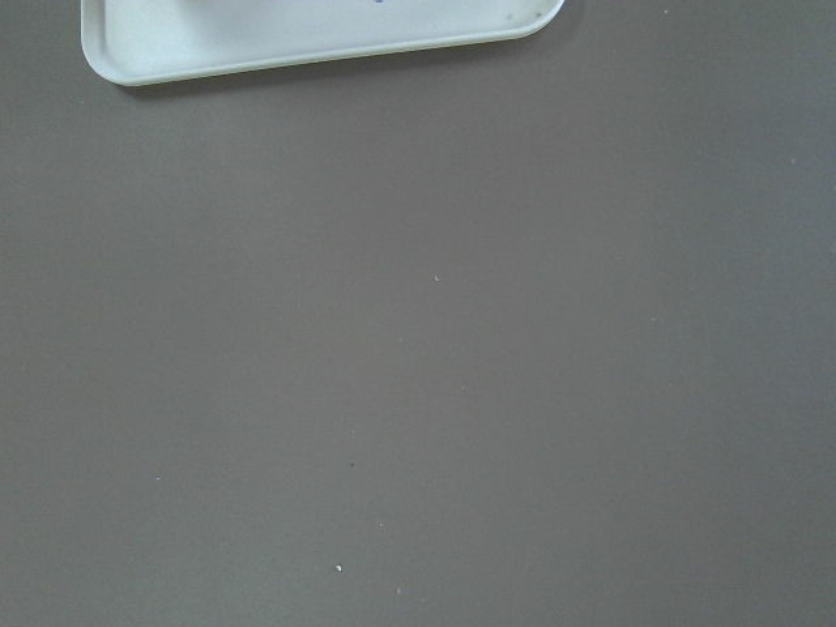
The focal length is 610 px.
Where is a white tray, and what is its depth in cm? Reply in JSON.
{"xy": [137, 42], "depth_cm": 38.9}
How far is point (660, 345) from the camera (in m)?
0.343
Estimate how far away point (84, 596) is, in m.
0.378
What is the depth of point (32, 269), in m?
0.395
